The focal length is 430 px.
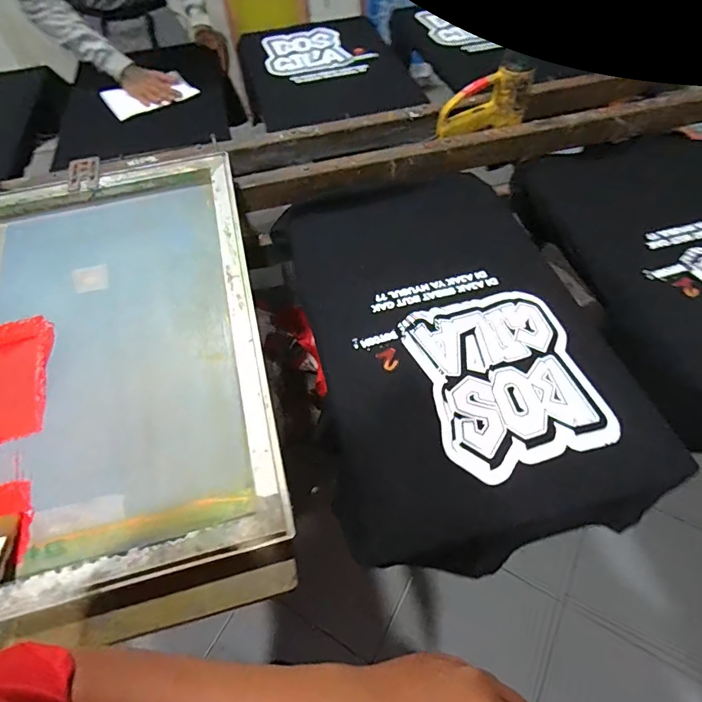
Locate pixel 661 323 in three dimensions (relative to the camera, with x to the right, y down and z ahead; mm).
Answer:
(459, -40, 641)

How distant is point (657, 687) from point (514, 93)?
1568 mm

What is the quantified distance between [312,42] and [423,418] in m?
1.184

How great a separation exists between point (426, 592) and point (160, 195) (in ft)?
3.952

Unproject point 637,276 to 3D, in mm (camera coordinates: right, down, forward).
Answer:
(463, -120, 700)

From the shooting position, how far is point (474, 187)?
85.4 centimetres

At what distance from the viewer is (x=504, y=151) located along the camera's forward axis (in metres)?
0.876

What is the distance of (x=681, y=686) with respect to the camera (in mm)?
1165

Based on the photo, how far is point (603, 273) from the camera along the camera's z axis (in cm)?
72.0

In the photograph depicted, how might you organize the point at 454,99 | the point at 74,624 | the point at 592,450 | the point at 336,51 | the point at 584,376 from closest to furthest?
the point at 74,624
the point at 592,450
the point at 584,376
the point at 454,99
the point at 336,51

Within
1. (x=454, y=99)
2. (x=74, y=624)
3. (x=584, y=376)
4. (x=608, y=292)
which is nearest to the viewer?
(x=74, y=624)

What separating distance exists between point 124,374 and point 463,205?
661 millimetres

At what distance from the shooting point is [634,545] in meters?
1.367

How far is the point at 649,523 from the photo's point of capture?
4.480ft

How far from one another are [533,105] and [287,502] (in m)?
1.101

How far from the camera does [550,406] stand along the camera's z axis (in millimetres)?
573

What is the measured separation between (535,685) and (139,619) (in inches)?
45.70

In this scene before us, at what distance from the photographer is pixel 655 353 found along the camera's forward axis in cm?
61.5

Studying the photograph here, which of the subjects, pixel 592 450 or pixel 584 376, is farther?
pixel 584 376

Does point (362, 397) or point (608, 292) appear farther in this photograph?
point (608, 292)

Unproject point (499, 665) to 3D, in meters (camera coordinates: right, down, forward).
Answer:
(0.412, 0.874, 1.212)

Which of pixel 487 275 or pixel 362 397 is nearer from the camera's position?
pixel 362 397

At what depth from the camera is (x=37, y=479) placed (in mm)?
538
